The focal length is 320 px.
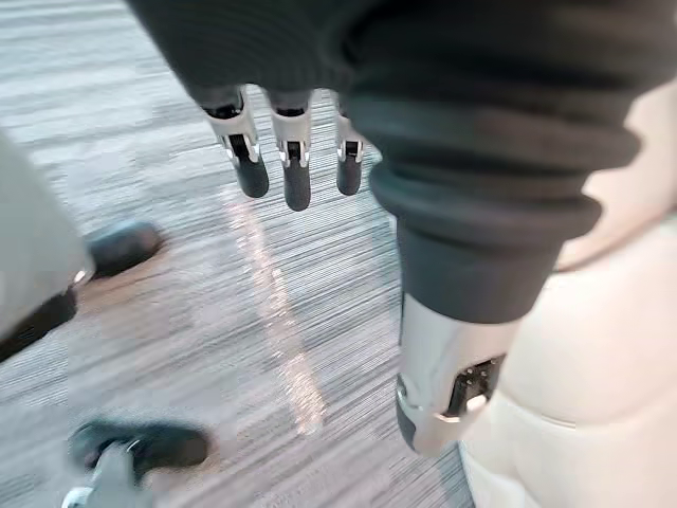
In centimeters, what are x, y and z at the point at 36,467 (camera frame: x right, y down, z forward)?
(-43.0, 28.3, 44.0)

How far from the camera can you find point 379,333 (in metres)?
0.650

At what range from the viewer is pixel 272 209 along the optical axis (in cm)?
57.6

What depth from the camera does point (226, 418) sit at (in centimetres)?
53.7

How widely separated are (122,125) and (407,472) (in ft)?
2.674

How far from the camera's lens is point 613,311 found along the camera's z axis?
0.336 m

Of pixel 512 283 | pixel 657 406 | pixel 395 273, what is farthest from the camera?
pixel 395 273

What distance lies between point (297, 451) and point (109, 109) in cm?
64.0

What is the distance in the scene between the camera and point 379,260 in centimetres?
65.5

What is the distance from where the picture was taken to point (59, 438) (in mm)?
452

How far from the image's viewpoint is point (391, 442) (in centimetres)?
65.2

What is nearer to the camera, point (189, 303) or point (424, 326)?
point (424, 326)

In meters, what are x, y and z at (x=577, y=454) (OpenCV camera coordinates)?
(0.276, 0.229, 0.386)

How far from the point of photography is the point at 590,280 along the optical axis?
33.2 cm

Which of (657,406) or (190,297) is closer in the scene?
(657,406)

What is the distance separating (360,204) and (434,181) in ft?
1.939

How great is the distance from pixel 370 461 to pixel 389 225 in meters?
0.470

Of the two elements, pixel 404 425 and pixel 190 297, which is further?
pixel 190 297

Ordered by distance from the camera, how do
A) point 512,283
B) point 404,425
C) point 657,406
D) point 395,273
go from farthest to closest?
1. point 395,273
2. point 657,406
3. point 404,425
4. point 512,283

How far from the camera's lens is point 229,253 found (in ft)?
1.794

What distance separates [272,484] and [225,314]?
0.306m

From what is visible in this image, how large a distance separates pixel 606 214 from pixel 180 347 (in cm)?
58.3

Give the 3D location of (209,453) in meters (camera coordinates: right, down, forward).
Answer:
(-0.222, 0.309, 0.526)
